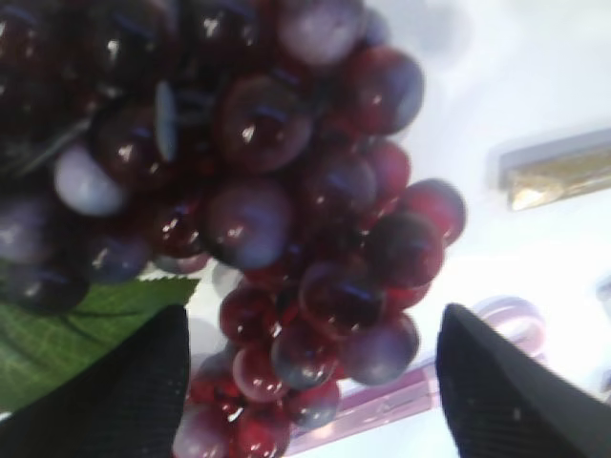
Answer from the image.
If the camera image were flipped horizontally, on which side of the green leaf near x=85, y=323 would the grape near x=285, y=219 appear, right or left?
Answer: left
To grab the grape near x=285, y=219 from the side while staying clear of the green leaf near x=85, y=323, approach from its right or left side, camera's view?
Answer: right
